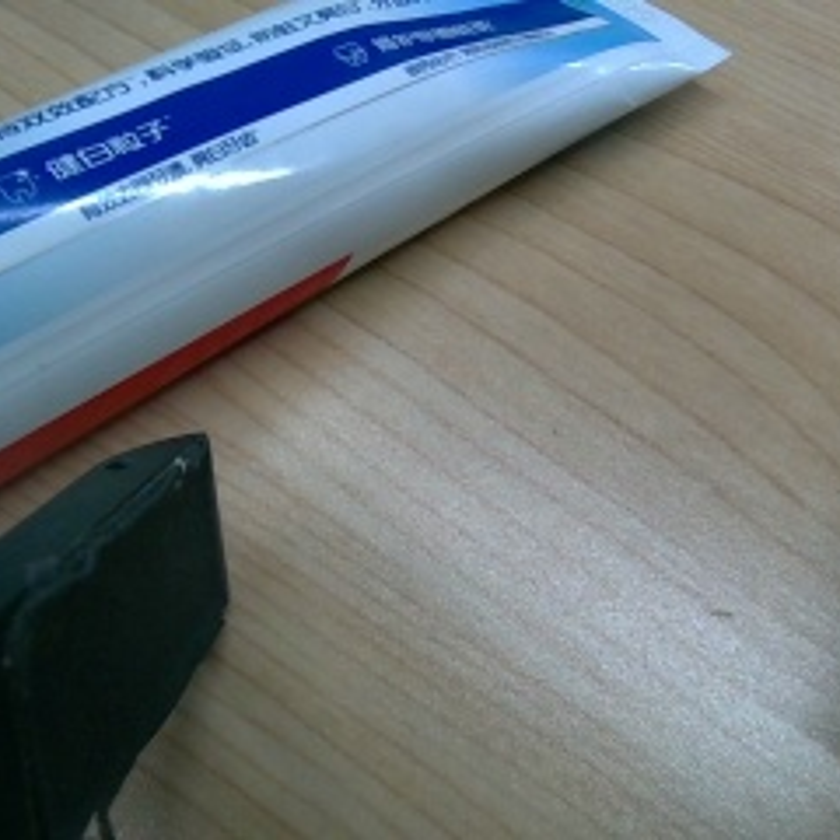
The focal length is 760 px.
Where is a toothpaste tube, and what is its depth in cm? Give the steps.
Position in the image: (124, 194)
Edge pixels: (101, 82), (248, 333)
Size in the image = sqrt((248 - 101)**2 + (333 - 82)**2) = 291 px
True size ~ 3.7 cm
Distance = focal length * true size / size in the image = 760 * 3.7 / 291 = 9.7 cm
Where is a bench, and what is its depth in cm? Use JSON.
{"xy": [750, 316], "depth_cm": 11.7}
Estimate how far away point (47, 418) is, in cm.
9.5
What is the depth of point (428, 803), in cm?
8.8
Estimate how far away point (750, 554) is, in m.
0.10
